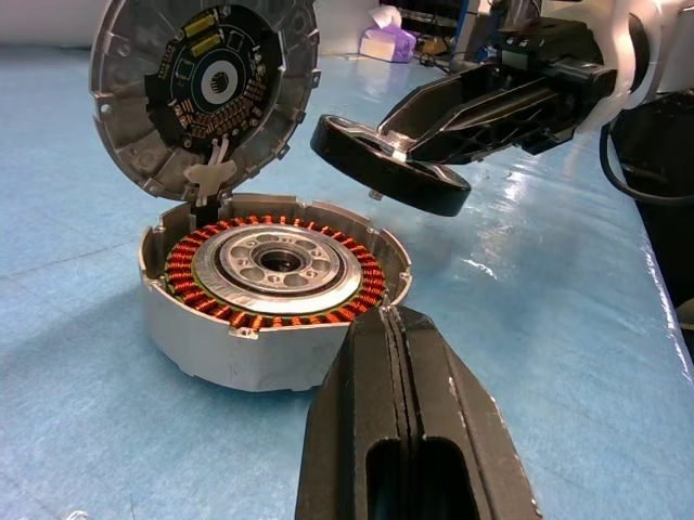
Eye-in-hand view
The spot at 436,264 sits 23.7cm from the camera.
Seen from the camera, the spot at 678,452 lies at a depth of 15.5cm.
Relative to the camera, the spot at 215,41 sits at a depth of 14.1cm.
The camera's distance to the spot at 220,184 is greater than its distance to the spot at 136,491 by 6.9cm.
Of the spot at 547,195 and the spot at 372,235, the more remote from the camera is the spot at 547,195.
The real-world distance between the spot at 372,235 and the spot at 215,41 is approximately 9.2cm.
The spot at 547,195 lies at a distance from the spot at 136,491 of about 38.2cm.
